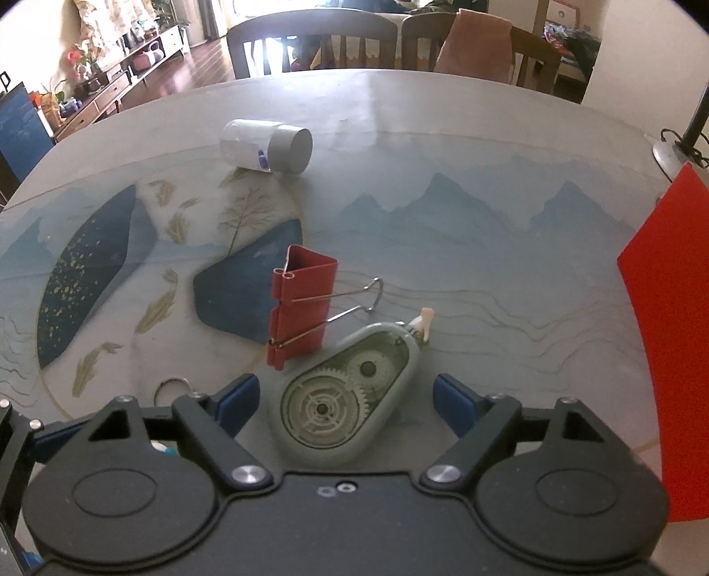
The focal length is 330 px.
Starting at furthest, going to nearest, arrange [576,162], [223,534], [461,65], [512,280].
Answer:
[461,65] → [576,162] → [512,280] → [223,534]

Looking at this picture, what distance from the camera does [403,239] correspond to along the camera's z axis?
8.16 inches

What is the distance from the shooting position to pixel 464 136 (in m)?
0.27

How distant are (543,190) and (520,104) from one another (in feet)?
0.60

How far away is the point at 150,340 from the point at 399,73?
16.20 inches

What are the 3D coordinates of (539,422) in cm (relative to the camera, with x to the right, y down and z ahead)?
(5.2, 3.3, 7.6)

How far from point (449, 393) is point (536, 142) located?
29.9cm

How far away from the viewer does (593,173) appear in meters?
0.25

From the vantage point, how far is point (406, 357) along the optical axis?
5.99 inches

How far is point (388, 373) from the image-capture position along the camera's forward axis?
0.15m

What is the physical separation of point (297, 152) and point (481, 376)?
19.5 cm

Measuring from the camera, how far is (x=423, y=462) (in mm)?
140

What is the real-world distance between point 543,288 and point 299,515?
198mm

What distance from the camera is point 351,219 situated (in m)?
0.22

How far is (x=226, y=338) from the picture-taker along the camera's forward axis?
0.576ft

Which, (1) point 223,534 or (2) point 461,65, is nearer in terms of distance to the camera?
(1) point 223,534

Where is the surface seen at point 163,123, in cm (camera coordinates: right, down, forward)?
(-23.1, -22.4, 31.9)

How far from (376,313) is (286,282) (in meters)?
0.07

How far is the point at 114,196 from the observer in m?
0.25

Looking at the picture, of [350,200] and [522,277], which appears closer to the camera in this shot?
[522,277]

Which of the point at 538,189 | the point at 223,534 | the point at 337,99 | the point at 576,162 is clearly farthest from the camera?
the point at 337,99

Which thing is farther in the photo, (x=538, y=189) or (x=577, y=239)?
(x=538, y=189)

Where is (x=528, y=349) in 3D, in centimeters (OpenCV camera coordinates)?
(10.2, 2.6, 16.7)
